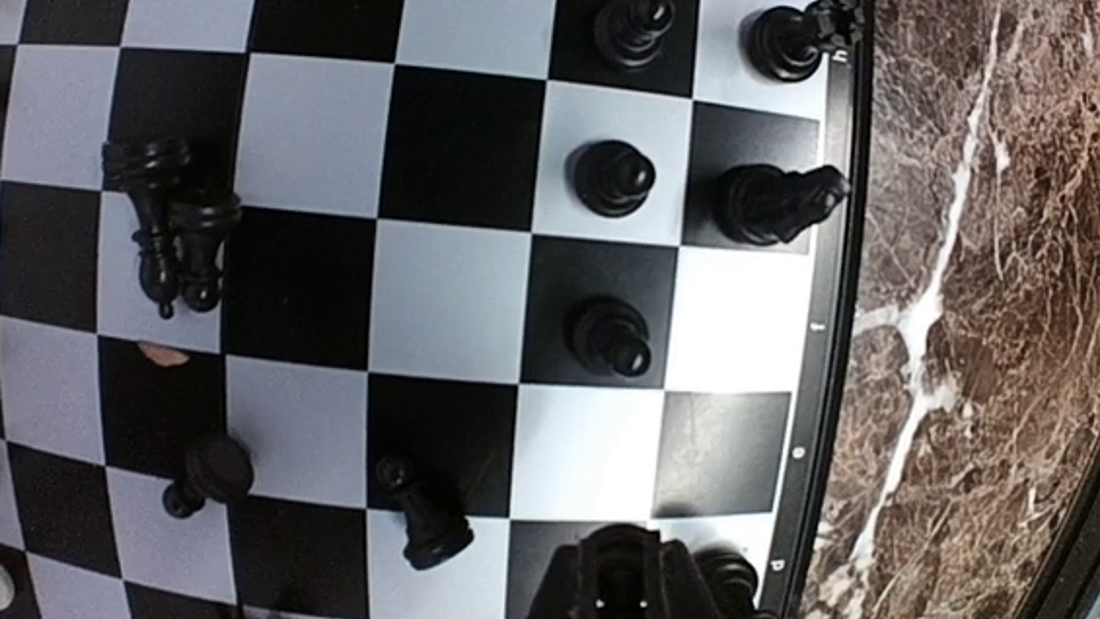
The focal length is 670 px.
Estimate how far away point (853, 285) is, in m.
0.152
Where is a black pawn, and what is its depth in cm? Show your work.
Location: (612, 174)
Endpoints: (584, 149), (639, 204)
Size in the image = √((639 − 584)² + (204 − 149)²) = 78 px
Real size ≈ 1.6 cm
Depth = focal length × real size / size in the image = 670 × 1.6 / 78 = 13.7 cm
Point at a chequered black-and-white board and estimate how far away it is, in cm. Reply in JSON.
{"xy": [386, 76], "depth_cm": 12.9}
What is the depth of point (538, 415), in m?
0.136
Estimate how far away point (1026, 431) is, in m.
0.186
